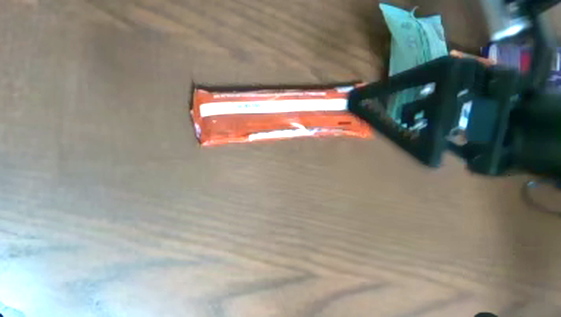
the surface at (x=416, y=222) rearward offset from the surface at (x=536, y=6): 0.199 meters.
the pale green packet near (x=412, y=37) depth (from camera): 0.466 meters.
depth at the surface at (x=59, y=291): 0.360 meters.
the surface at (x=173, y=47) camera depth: 0.402 meters.
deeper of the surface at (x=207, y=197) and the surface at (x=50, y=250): The surface at (x=207, y=197).
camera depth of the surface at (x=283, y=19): 0.445 meters.
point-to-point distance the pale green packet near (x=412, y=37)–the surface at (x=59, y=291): 0.386 meters.
